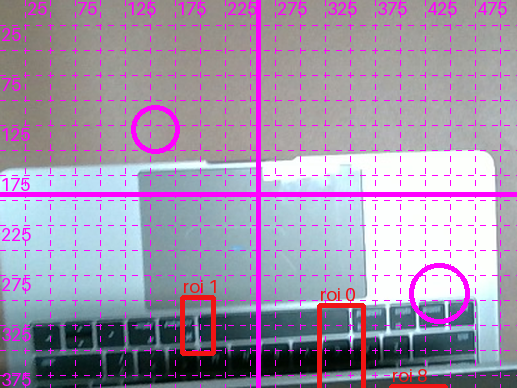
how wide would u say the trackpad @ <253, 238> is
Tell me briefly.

I'd put it at 8.3 cm.

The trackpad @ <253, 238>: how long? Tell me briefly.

It measures roughly 13.4 cm.

